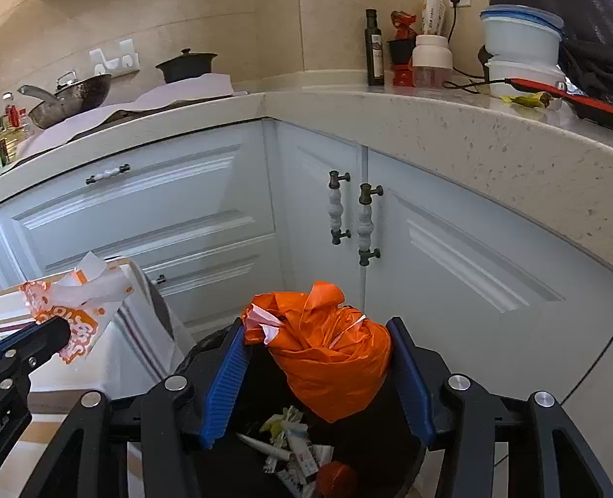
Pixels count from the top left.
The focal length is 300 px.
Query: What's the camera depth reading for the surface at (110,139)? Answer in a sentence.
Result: The surface at (110,139) appears at a camera distance of 54.0 cm.
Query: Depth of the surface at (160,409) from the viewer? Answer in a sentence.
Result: The camera sees the surface at (160,409) at a depth of 6.2 cm.
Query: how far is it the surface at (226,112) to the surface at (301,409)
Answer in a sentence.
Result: A string stretched from the surface at (226,112) to the surface at (301,409) would measure 61.4 cm.
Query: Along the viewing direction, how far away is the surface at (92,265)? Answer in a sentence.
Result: Measured from the camera, the surface at (92,265) is 38.0 cm away.
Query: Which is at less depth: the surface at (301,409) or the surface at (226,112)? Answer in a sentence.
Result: Looking at the surface at (301,409) and the surface at (226,112), what sits nearer the lens is the surface at (301,409).
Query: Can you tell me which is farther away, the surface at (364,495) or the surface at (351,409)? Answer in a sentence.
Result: From the camera's viewpoint, the farther of the surface at (364,495) and the surface at (351,409) is the surface at (364,495).
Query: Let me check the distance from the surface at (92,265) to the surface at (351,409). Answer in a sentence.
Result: The 3D distance between the surface at (92,265) and the surface at (351,409) comes to 44.7 cm.
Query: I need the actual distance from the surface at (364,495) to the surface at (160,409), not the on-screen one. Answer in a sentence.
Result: The surface at (160,409) lies at a distance from the surface at (364,495) of about 33.3 cm.
